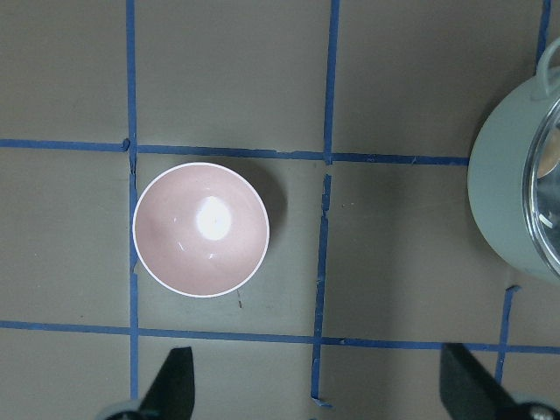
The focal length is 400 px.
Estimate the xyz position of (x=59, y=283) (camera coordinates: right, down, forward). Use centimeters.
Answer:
(-29.3, 9.6, 52.6)

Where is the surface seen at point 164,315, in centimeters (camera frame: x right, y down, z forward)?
(-15.7, 13.9, 52.9)

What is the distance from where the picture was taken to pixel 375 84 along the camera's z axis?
48.1cm

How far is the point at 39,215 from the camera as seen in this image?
1.686ft

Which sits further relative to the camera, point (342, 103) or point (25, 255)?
point (25, 255)

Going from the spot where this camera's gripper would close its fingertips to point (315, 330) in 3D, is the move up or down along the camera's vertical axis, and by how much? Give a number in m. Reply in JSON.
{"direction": "down", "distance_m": 0.099}

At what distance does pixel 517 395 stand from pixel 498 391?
20.74 inches

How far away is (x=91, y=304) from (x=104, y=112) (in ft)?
0.81

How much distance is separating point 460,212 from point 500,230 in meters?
0.08

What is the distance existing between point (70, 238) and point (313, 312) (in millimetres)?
326

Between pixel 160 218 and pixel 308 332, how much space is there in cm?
23.7

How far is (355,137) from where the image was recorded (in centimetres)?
49.1

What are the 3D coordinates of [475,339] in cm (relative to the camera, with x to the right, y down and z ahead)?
(24.8, 16.8, 52.3)

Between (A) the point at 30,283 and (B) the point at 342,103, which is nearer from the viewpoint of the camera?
(B) the point at 342,103

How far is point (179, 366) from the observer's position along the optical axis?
0.428 feet

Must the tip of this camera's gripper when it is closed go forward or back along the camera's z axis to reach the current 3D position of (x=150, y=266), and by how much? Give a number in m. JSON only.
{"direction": "forward", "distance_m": 0.301}

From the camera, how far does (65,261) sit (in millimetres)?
522

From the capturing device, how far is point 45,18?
48.0 centimetres

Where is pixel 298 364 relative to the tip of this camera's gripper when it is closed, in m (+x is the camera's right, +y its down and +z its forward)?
(0.008, 0.146, 0.374)

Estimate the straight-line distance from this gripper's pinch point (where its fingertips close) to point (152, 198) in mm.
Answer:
350

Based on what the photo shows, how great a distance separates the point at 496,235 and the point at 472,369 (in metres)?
0.36

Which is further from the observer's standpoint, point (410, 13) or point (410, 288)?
point (410, 288)

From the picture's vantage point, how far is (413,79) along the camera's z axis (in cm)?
47.9

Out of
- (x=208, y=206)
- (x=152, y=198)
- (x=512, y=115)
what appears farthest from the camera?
(x=208, y=206)

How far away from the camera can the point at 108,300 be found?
0.53m

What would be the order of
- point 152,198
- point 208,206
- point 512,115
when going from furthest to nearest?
point 208,206 → point 152,198 → point 512,115

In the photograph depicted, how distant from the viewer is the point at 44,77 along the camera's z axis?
19.27 inches
